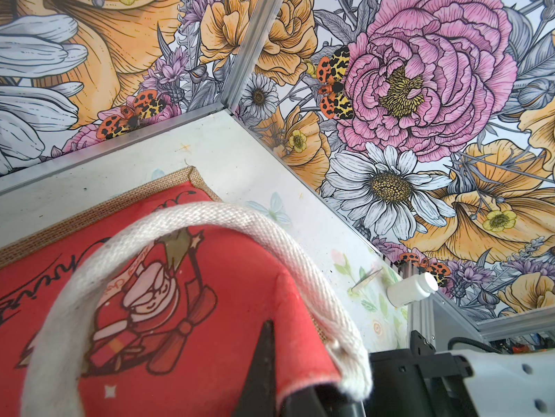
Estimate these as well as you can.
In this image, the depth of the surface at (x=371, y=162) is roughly 64.2 centimetres.
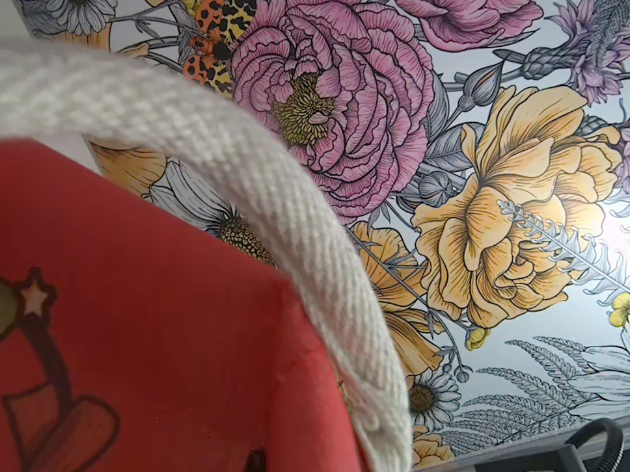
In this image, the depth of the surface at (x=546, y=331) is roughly 77.3 centimetres.
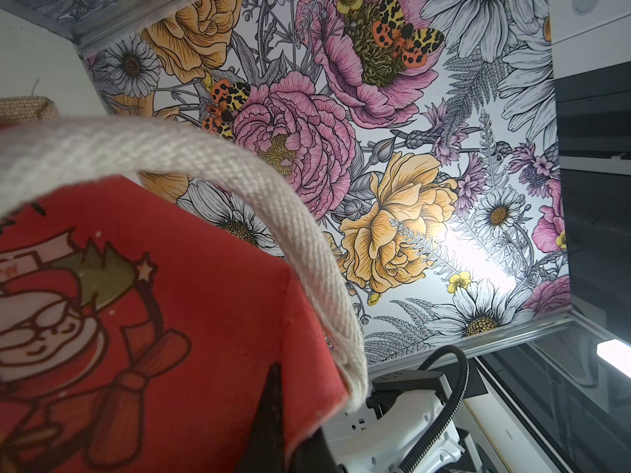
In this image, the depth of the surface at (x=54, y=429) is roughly 7.2 centimetres.
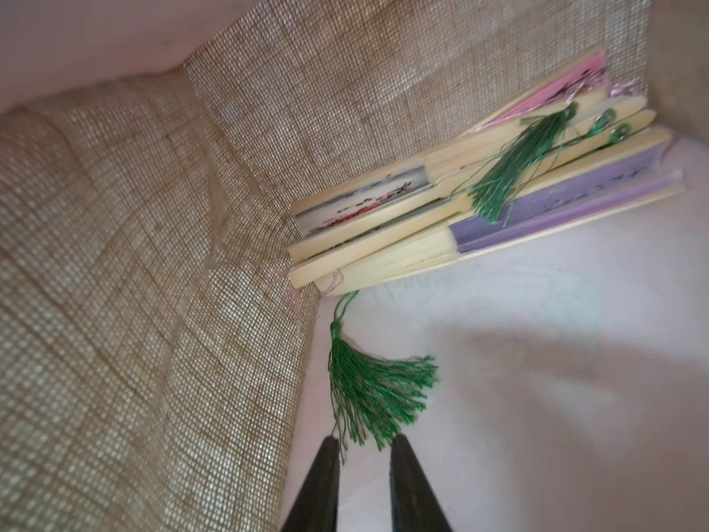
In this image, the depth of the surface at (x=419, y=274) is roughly 20.8 centimetres.
